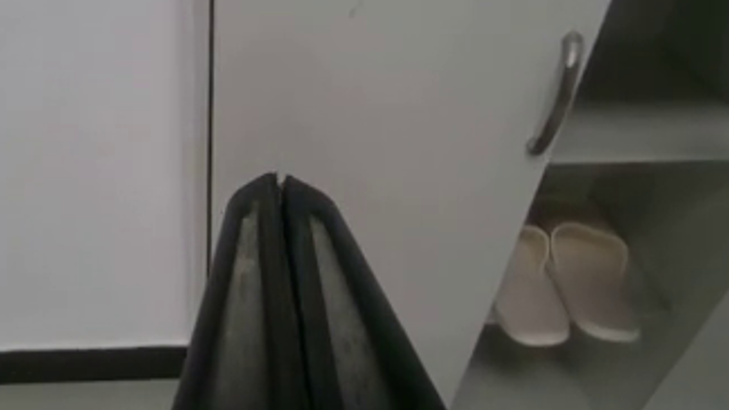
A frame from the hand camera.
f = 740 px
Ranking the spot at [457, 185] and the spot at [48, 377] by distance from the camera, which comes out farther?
The spot at [48, 377].

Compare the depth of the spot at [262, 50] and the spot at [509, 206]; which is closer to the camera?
The spot at [262, 50].

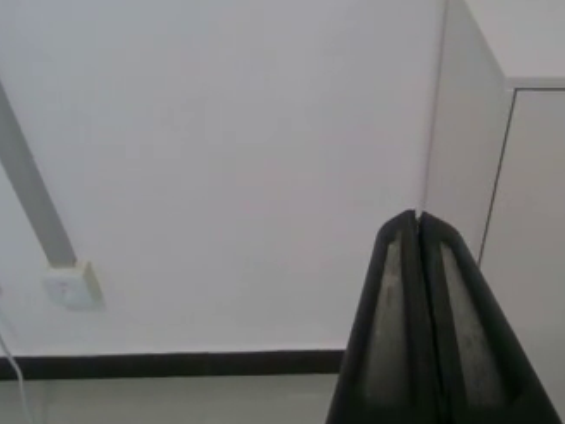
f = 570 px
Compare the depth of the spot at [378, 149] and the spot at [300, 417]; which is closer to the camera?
The spot at [378, 149].

